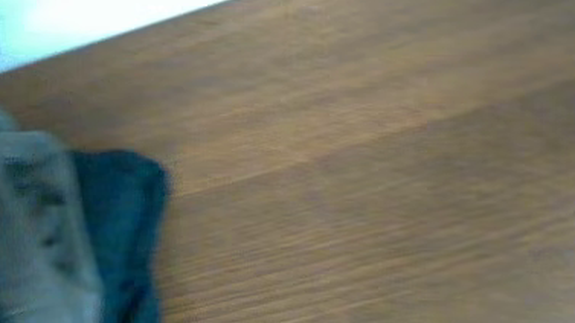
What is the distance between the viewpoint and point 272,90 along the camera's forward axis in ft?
1.21

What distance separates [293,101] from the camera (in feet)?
1.19

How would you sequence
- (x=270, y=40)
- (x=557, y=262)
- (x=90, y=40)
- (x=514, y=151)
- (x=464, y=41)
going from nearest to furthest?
(x=557, y=262) → (x=514, y=151) → (x=464, y=41) → (x=270, y=40) → (x=90, y=40)

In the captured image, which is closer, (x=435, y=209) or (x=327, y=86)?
(x=435, y=209)

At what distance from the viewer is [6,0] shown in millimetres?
360

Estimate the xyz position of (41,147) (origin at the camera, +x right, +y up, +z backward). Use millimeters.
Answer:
(-147, 8, -313)

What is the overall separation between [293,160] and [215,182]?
0.06 metres

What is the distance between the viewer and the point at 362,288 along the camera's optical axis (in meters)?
0.31

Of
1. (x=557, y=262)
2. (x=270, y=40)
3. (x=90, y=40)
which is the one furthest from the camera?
(x=90, y=40)

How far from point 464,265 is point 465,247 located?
0.039ft

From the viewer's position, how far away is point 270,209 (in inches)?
13.39

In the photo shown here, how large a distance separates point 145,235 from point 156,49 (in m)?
0.15

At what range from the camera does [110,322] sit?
29.8cm

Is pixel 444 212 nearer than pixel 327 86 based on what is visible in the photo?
Yes

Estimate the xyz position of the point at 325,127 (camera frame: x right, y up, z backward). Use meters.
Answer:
(0.028, 0.024, -0.351)

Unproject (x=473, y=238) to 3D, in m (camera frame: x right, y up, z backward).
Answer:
(0.120, -0.050, -0.308)

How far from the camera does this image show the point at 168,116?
1.241 ft

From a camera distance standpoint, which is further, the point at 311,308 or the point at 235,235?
the point at 235,235

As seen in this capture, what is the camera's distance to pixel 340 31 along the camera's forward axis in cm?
37.4

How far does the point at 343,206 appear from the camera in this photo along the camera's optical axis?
331 millimetres

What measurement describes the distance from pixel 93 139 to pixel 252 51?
0.14m

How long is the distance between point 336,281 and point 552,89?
19.8cm

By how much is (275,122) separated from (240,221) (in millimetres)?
75
